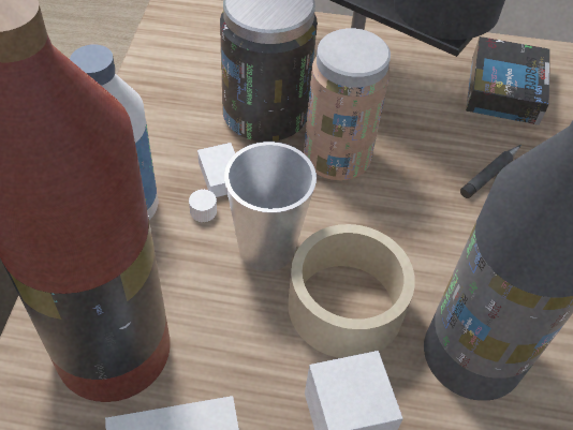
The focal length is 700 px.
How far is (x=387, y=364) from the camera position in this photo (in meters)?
0.535

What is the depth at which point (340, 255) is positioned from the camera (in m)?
0.573

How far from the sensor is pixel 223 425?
473 millimetres

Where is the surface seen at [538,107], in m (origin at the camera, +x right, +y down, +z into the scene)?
(0.241, -0.103, 0.680)

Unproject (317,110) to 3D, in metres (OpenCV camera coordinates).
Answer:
(0.025, -0.087, 0.583)

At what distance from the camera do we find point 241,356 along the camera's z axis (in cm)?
53.2

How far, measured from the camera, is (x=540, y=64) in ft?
2.323

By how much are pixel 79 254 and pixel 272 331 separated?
0.224 m

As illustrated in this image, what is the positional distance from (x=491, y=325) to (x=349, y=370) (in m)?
0.099

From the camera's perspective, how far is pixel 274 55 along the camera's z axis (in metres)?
0.576

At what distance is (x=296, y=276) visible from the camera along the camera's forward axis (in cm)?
52.1

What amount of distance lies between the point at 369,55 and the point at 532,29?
40.4 centimetres

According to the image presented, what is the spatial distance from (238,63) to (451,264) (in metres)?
0.247

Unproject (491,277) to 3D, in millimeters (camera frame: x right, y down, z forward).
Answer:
(120, 36, 414)

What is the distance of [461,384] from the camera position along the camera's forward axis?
510 mm

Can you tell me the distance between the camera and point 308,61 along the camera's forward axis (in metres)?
0.606
